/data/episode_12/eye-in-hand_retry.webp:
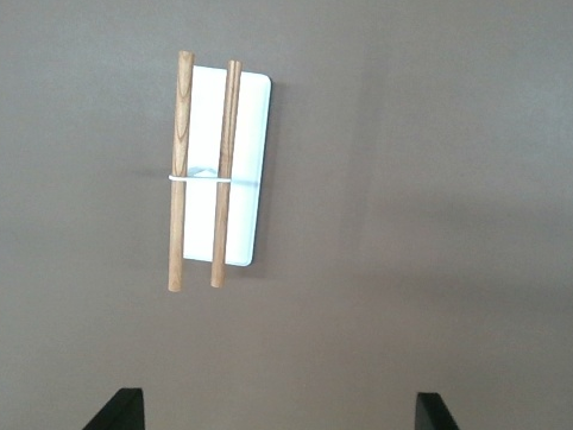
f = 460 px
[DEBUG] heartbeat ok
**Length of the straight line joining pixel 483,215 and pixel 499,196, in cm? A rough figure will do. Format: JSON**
{"value_cm": 3}

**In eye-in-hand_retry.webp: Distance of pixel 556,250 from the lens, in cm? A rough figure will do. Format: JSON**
{"value_cm": 57}

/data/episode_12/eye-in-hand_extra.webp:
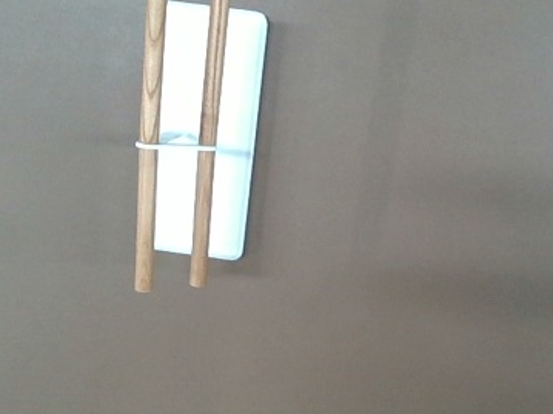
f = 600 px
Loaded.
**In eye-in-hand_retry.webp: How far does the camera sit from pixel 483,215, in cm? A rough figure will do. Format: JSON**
{"value_cm": 57}

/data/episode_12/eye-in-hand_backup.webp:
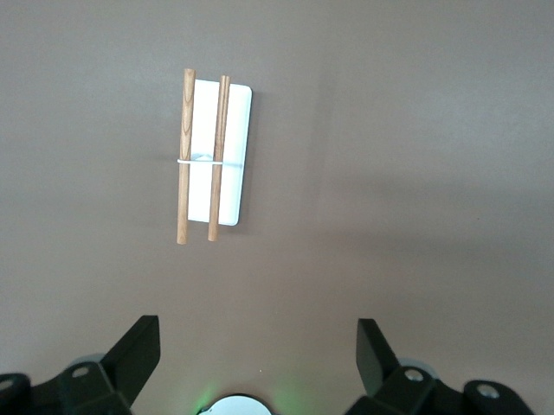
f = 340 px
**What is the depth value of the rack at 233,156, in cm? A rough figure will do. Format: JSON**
{"value_cm": 57}

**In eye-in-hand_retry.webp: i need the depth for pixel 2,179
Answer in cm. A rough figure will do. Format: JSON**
{"value_cm": 61}

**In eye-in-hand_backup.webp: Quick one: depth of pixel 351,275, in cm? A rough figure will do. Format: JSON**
{"value_cm": 61}

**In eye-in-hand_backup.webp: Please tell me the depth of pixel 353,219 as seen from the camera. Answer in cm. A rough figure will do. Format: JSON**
{"value_cm": 59}

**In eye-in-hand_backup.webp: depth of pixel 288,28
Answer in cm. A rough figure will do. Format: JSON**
{"value_cm": 53}

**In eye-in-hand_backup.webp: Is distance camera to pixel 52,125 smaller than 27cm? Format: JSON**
{"value": false}

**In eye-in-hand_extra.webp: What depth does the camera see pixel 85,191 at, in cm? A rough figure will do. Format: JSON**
{"value_cm": 61}

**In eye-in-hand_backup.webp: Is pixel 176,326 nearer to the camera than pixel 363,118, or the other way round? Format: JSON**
{"value": "pixel 363,118"}

